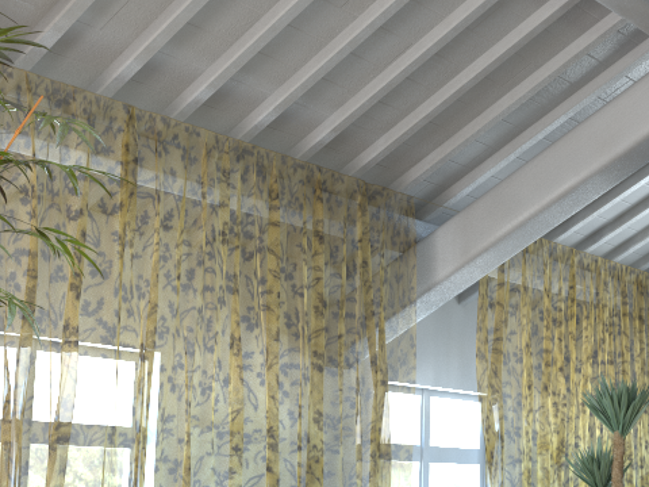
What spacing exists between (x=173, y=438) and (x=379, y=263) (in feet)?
9.72

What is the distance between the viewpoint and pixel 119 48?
209 inches

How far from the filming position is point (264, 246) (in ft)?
35.1

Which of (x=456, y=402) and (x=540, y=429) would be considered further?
(x=540, y=429)

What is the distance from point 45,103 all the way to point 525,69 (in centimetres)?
499

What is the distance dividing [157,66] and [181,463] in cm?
504

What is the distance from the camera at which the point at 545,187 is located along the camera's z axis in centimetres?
657

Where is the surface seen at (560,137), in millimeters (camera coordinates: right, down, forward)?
(1303, -586, 6589)

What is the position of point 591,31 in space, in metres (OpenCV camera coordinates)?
(1.40, -1.11, 6.26)

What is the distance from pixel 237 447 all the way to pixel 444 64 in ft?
28.1

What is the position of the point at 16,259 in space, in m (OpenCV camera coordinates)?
(-2.50, 0.13, 9.96)

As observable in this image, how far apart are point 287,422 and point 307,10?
19.3ft

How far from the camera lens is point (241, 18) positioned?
5.37m

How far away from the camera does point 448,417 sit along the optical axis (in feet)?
28.5

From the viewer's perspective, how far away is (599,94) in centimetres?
673

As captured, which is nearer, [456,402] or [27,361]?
[456,402]

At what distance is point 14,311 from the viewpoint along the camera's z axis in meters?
3.17

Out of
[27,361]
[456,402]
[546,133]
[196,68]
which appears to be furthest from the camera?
[27,361]

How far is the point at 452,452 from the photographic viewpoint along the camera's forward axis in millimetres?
8638

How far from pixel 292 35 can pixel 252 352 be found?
547 centimetres

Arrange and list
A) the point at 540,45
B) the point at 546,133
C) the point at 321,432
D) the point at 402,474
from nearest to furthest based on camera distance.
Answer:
the point at 540,45
the point at 546,133
the point at 402,474
the point at 321,432

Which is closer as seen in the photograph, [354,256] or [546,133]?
[546,133]

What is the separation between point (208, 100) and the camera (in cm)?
581
